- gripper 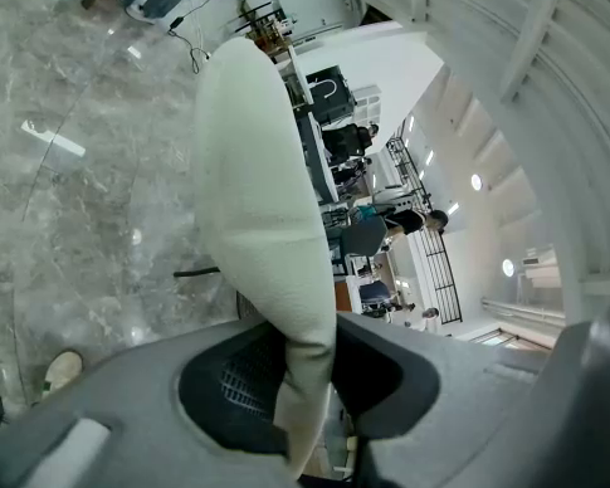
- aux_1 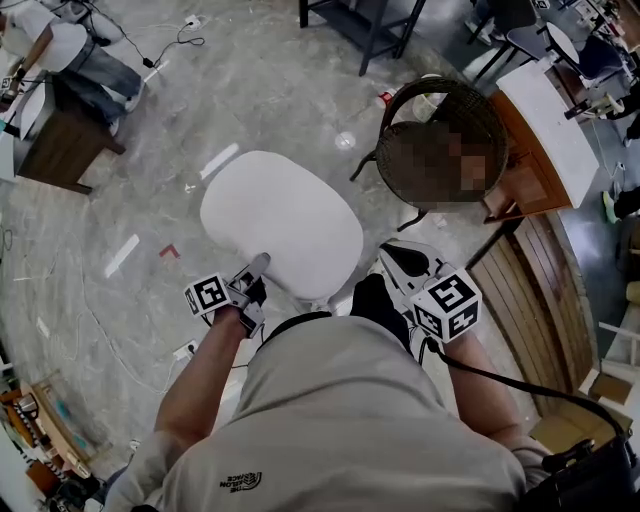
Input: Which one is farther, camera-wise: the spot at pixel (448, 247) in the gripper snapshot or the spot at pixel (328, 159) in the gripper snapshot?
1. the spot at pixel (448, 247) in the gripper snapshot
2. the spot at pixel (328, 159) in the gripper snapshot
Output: 1
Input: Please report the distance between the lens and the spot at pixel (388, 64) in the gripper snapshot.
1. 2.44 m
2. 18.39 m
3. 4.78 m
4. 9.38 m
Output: 1
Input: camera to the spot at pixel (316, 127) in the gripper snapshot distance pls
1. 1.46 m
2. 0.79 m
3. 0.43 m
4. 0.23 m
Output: 1
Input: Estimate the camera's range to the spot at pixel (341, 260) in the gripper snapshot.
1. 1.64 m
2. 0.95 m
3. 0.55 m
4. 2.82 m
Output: 1
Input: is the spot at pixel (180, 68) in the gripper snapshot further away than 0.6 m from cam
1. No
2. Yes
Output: 2
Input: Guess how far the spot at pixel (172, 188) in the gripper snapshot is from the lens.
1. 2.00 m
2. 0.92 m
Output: 2
